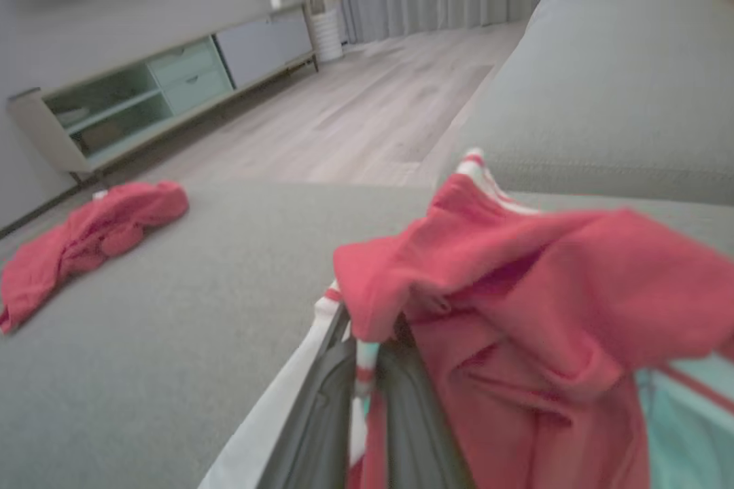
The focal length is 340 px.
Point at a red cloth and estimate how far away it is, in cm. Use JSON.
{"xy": [100, 233], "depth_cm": 38.6}
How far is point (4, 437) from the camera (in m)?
0.242
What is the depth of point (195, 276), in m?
0.324
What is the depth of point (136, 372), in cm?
25.1
